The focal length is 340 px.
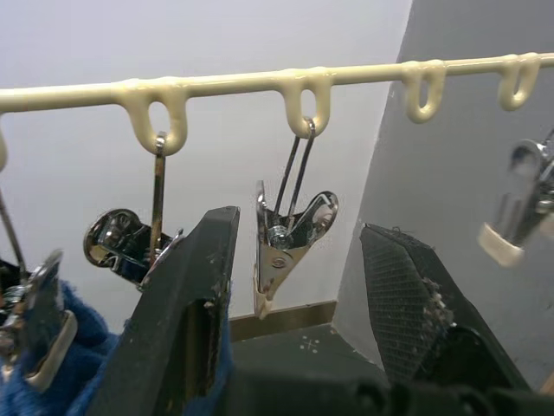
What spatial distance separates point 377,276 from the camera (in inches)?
3.60

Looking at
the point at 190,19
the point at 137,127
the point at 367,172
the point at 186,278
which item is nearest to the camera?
the point at 186,278

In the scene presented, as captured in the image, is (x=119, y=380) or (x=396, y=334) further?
(x=396, y=334)

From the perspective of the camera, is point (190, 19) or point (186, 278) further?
point (190, 19)

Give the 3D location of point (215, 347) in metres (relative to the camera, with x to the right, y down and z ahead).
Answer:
(-0.012, 0.028, 0.068)

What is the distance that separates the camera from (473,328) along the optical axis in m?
0.062

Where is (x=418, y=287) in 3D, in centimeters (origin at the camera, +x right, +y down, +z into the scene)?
(3.0, 1.7, 7.2)

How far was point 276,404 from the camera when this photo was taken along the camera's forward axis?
0.149 feet

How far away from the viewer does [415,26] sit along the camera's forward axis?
29.46 inches

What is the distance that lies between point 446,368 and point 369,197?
90.3 cm

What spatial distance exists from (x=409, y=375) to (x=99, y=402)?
0.187ft

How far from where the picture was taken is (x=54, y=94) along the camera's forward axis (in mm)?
113

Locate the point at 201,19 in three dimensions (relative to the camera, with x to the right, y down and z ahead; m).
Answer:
(-0.137, -0.343, 0.633)

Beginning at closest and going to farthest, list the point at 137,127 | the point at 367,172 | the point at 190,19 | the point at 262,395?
the point at 262,395, the point at 137,127, the point at 190,19, the point at 367,172

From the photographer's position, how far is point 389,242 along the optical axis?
0.090m

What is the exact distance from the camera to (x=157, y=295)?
6.6cm

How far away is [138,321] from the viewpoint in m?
0.061

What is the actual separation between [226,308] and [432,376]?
43mm

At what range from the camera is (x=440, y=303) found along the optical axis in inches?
2.62

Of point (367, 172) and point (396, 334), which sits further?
point (367, 172)

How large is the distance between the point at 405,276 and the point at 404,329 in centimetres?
1.1
